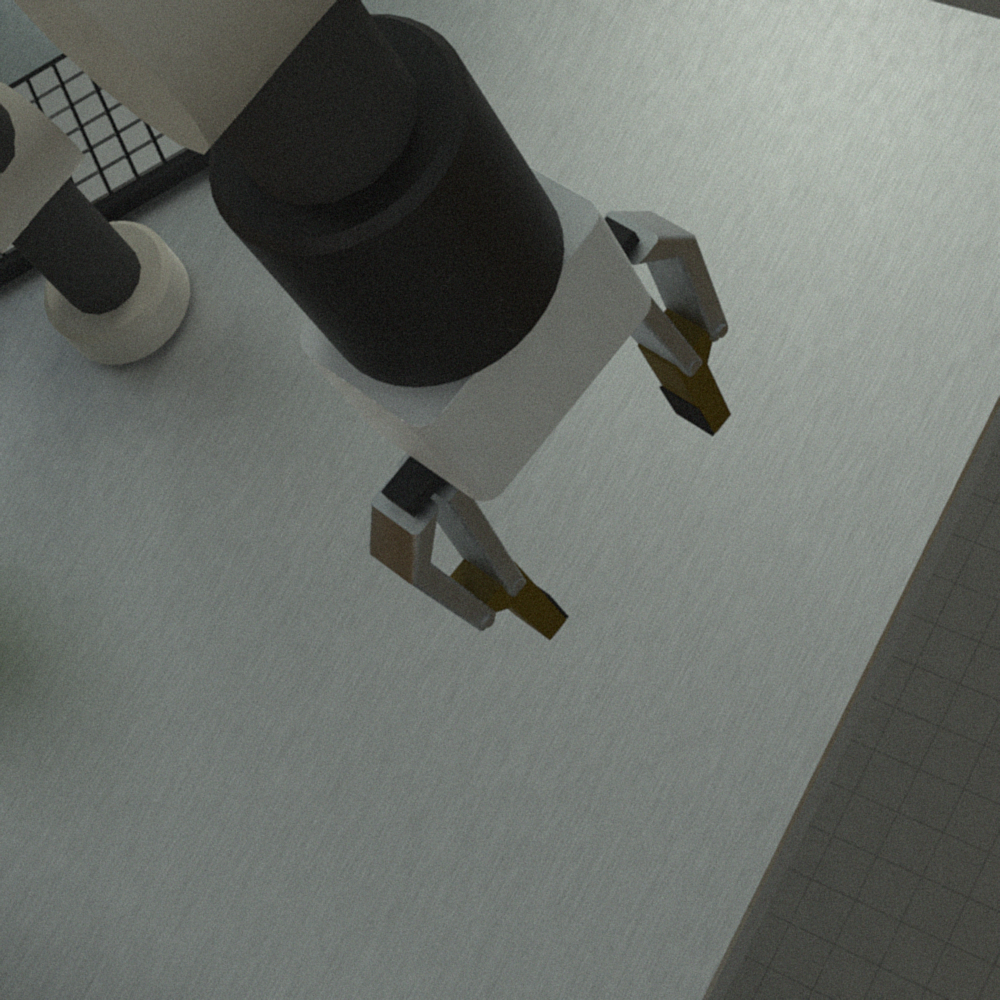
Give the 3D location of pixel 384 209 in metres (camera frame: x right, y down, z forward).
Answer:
(-0.028, -0.071, 0.523)

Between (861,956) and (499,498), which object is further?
(861,956)

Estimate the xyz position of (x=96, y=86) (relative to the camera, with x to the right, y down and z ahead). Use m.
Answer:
(-0.251, -0.258, 1.343)

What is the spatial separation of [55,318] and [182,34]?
0.823 meters

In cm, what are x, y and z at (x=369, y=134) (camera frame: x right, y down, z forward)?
(-3.1, -8.8, 51.8)

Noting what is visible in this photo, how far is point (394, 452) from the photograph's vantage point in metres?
1.195

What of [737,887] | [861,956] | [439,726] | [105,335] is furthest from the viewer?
[861,956]

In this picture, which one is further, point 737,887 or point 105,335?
point 105,335

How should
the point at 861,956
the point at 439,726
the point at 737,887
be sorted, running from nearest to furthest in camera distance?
1. the point at 737,887
2. the point at 439,726
3. the point at 861,956

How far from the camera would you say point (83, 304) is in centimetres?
123.8

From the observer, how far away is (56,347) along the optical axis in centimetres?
129.1

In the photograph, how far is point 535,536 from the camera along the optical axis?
1150 mm

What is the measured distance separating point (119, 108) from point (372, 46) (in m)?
0.853

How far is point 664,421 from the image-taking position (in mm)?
1154

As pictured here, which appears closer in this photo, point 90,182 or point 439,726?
point 439,726

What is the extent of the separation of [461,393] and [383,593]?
58.4 centimetres

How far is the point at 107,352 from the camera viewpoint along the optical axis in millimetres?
1254

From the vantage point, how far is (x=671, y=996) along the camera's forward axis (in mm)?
1033

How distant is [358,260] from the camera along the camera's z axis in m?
0.531

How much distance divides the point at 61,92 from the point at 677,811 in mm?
612

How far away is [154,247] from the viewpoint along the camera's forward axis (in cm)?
125.4

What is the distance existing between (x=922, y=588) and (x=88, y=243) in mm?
491

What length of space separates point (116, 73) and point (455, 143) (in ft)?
0.289
